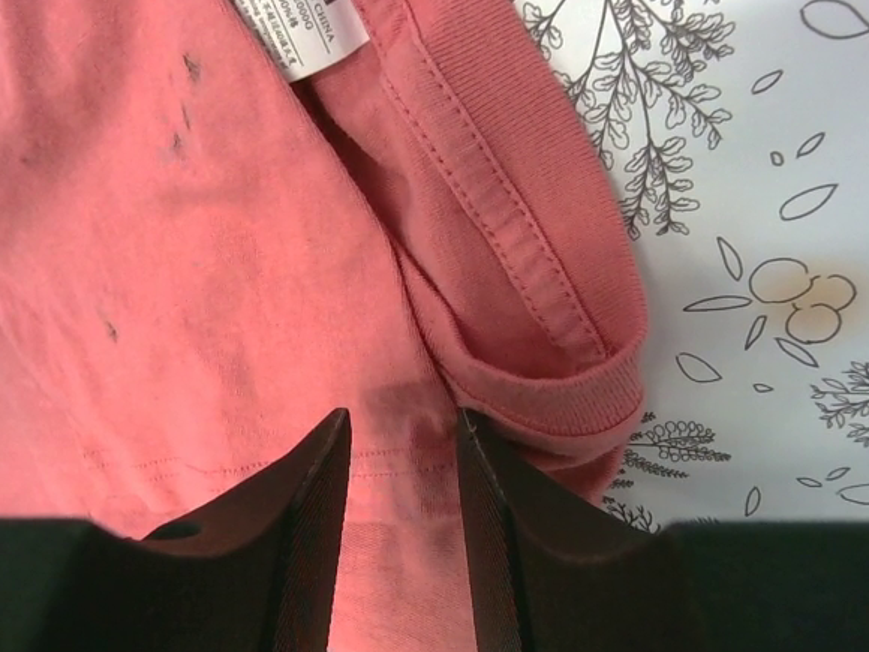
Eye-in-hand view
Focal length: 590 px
Tapping the cloth at column 192, row 255 on its left edge sends it which way, away from the centre or toward the centre of the image?
Answer: Toward the centre
Suppose the cloth at column 192, row 255 gets bumped leftward in the photo. Does that move it toward the centre?
Answer: No
